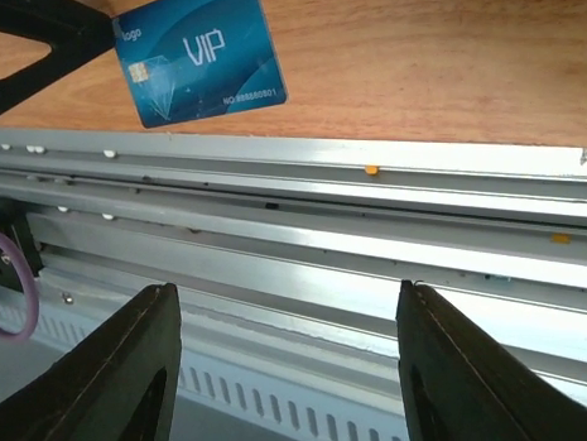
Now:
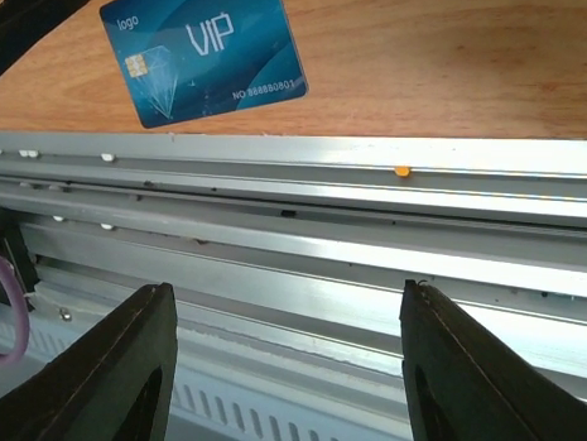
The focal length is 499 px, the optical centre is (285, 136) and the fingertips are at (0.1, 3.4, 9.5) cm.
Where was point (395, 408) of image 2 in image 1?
[363, 379]
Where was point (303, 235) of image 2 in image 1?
[285, 225]
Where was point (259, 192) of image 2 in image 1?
[246, 187]
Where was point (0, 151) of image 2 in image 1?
[8, 146]
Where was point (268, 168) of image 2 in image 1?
[254, 165]
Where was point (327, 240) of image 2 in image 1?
[306, 230]
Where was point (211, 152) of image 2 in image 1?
[204, 150]
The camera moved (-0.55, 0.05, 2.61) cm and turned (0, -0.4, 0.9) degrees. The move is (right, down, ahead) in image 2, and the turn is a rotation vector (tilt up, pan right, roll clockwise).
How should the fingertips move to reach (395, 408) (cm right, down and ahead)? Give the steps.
Same point in image 1: (363, 379)
Lens distortion: small
Corrected for the turn = (363, 379) rotated by (0, 0.4, -0.9) degrees = (370, 378)
Disparity in y = 378 - 408 = -30 px
Pixels from centre = 378 - 136 = 242 px
Depth = (focal length × move down - pixels from centre × move ahead) / disparity = (499 × 0.05 - 242 × 2.61) / (-30) = (24.95 - 631.62) / (-30) = -606.67 / (-30) = 20.2 cm
Right of the camera = (x - centre x) × depth / focal length = (395 - 285) × 20.2 / 499 = 4.5 cm
Down from the camera = (y - centre y) × depth / focal length = (408 - 136) × 20.2 / 499 = 11.0 cm
Offset = (right, down, depth) - fingertips = (4.5, 11.0, 20.2) - (0.1, 3.4, 9.5) = (4.4, 7.6, 10.7) cm
Between the fingers? no
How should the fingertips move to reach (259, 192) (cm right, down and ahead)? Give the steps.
Same point in image 1: (246, 187)
Lens distortion: small
Corrected for the turn = (246, 187) rotated by (0, 0.4, -0.9) degrees = (250, 188)
Disparity in x = 250 - 259 = -9 px, too small to triangulate
Depth by eye ≈ 22.0 cm
Right of the camera = (x - centre x) × depth / focal length = (259 - 285) × 22.0 / 499 = -1.1 cm
Down from the camera = (y - centre y) × depth / focal length = (192 - 136) × 22.0 / 499 = 2.5 cm
Offset = (right, down, depth) - fingertips = (-1.1, 2.5, 22.0) - (0.1, 3.4, 9.5) = (-1.2, -0.9, 12.5) cm
Between the fingers? no
